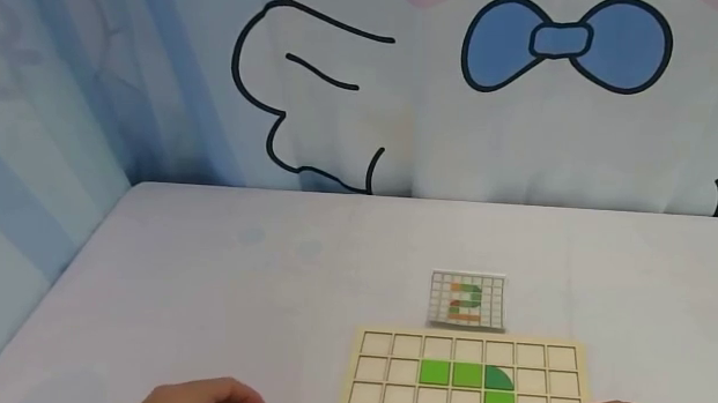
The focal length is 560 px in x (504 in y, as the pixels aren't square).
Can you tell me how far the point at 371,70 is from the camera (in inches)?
24.88

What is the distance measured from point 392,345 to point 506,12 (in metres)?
0.369

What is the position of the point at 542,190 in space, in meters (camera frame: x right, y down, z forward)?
(0.230, -0.016, 0.681)

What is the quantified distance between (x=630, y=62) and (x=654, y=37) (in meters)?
0.033

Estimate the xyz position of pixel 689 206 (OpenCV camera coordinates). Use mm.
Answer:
(406, 5, 640)

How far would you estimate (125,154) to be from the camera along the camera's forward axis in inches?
30.15

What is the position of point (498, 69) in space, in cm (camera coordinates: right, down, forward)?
(14.3, -14.9, 57.4)

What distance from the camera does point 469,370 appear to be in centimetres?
49.7

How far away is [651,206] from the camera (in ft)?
2.144

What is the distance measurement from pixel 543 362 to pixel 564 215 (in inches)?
9.68

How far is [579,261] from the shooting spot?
60.1 centimetres

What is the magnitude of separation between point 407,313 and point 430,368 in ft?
0.242

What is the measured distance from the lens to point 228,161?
728mm

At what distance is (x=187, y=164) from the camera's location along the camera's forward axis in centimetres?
78.1

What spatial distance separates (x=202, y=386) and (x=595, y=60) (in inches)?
19.56

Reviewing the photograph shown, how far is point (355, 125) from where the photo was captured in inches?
26.81

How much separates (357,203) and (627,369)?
0.376 metres

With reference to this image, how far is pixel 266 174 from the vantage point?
2.346ft
